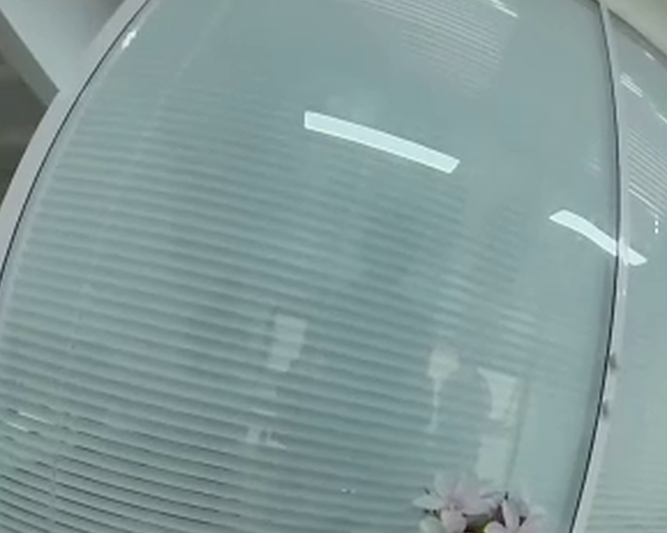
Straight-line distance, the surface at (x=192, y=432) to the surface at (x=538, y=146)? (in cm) Approximately 81.1 centimeters.
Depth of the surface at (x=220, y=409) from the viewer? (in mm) Approximately 463 millimeters.
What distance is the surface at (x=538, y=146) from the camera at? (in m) Approximately 0.658 meters.
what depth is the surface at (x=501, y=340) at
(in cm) Approximately 53.1 centimeters.
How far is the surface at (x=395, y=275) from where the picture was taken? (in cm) Approximately 54.6 centimeters.
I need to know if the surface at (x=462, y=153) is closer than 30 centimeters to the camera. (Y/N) N.
